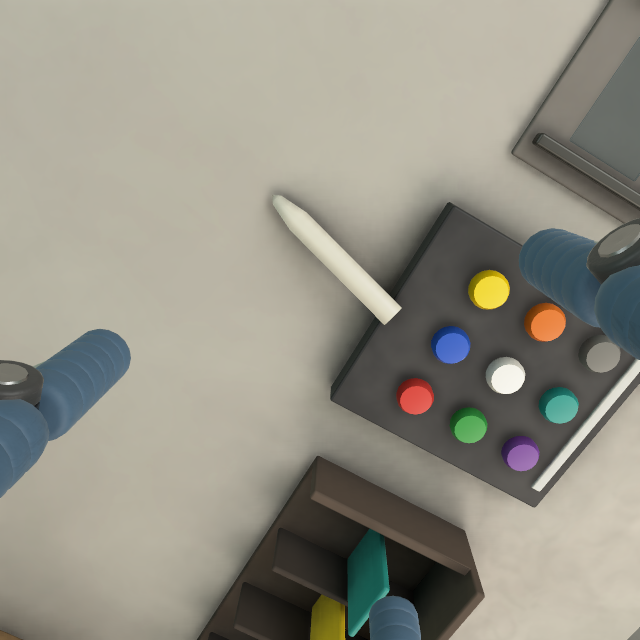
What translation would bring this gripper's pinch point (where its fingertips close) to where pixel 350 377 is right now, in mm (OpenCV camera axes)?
(14, 11, 232)

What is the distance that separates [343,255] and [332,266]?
1.0cm

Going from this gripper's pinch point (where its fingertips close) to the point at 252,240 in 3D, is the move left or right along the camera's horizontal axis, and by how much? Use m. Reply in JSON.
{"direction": "left", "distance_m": 0.054}

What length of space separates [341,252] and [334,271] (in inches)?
0.52

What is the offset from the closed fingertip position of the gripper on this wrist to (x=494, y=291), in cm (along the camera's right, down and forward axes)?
(10.5, -4.8, 19.8)

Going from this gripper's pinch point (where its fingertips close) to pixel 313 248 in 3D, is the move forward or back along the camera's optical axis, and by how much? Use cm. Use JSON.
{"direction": "forward", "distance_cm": 20.5}

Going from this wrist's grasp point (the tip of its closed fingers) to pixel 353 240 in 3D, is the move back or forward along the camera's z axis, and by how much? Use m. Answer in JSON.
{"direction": "forward", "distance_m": 0.223}

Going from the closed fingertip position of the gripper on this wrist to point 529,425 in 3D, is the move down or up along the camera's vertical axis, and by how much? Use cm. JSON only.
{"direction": "down", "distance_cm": 4.6}

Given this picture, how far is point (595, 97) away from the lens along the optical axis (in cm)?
34.7

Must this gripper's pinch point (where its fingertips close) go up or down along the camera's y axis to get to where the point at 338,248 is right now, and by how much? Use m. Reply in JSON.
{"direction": "up", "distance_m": 0.077}

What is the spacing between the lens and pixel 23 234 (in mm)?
395

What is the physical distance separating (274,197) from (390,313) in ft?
0.358

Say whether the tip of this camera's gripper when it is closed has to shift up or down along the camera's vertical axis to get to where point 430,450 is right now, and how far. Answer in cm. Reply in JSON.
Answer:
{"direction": "down", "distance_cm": 6.6}

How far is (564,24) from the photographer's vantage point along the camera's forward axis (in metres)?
0.340

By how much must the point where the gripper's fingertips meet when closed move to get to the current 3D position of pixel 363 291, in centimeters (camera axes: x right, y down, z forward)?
(2.1, -4.8, 20.0)

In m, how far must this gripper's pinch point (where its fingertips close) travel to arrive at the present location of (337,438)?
0.280

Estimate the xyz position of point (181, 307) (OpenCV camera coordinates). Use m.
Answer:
(-0.101, -0.009, 0.408)

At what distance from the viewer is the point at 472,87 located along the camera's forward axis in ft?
1.158

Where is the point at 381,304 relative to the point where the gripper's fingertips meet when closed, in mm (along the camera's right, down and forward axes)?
(33, -40, 199)

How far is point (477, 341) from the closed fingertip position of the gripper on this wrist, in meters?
0.242
